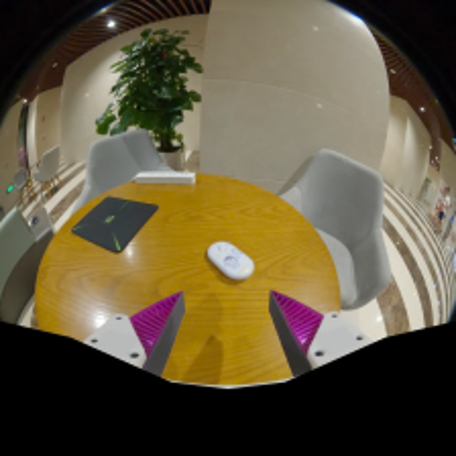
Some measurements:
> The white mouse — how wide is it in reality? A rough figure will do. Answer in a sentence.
The width across the white mouse works out to 6 cm.
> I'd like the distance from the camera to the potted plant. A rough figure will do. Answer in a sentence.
The distance from the camera to the potted plant is 102 cm.
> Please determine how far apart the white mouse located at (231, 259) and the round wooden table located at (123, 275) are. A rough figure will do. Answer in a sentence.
The direct distance between the white mouse and the round wooden table works out to 22 cm.
